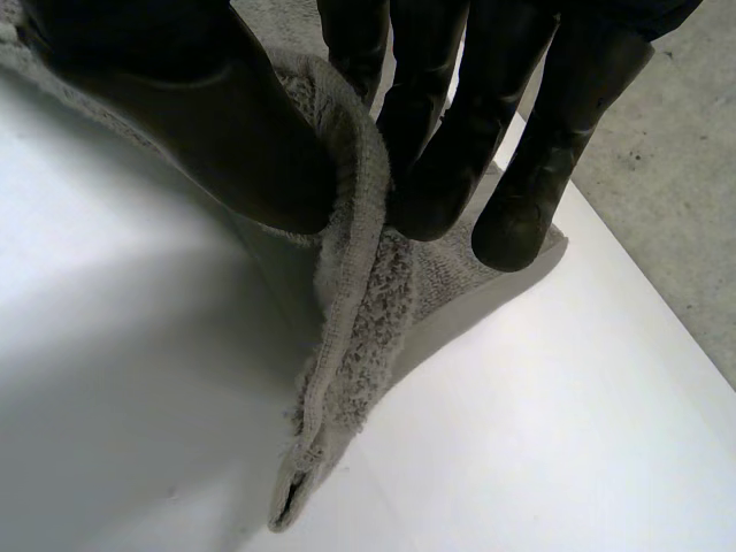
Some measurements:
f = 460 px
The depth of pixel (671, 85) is 52.6 centimeters.
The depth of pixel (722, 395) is 52.0 centimeters.
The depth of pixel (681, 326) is 55.4 centimeters.
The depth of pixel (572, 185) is 60.4 centimeters.
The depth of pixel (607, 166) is 58.4 centimeters.
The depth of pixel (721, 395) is 51.8 centimeters.
